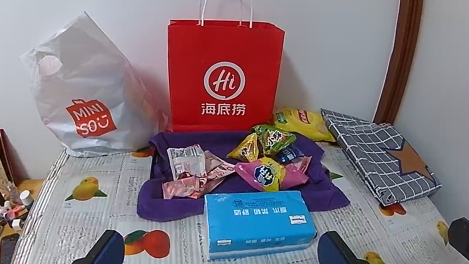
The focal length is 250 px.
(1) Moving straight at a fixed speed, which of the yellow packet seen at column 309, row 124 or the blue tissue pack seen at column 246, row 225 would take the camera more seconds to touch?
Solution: The yellow packet
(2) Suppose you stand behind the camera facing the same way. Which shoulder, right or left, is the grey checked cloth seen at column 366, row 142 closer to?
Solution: Right
